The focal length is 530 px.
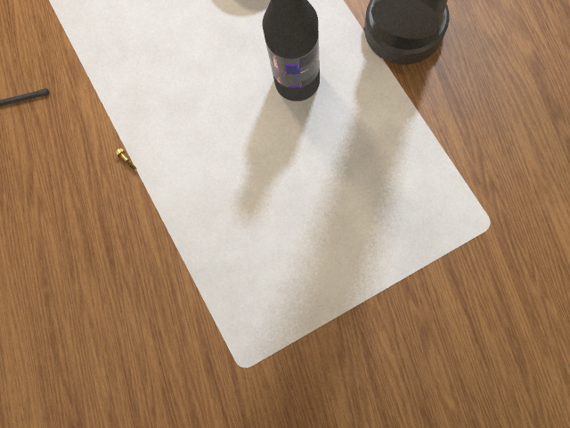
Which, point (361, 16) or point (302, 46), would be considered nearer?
point (302, 46)

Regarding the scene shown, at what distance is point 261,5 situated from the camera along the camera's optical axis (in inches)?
28.73

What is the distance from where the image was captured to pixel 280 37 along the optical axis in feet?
1.81

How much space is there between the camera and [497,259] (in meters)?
0.64

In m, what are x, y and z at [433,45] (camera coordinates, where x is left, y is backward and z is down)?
(-0.185, -0.665, -0.210)

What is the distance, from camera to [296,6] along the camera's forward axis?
1.702ft

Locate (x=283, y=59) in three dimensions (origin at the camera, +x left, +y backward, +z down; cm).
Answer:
(0.1, -58.9, -17.1)

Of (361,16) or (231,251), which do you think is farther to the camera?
(361,16)

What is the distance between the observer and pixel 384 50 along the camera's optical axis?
2.214ft

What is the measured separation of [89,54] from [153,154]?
0.18 m

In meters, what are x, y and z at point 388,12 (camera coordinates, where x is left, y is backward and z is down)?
(-0.118, -0.606, -0.230)

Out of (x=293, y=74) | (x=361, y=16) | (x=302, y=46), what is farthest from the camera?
(x=361, y=16)

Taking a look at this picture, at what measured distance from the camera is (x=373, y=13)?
0.62 metres

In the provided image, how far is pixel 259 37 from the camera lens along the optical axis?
0.72 meters

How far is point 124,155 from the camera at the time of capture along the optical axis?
69.3 centimetres

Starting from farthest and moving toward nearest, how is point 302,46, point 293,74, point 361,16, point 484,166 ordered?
point 361,16 > point 484,166 > point 293,74 > point 302,46

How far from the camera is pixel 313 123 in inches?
27.15

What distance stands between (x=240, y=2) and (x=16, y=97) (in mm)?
331

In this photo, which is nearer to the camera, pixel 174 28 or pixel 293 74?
pixel 293 74

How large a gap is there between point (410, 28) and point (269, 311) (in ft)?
1.23

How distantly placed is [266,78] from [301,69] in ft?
0.34

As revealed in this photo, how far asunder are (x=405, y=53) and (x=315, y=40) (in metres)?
0.15

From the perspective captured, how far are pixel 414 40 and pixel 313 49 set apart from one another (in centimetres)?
15.3
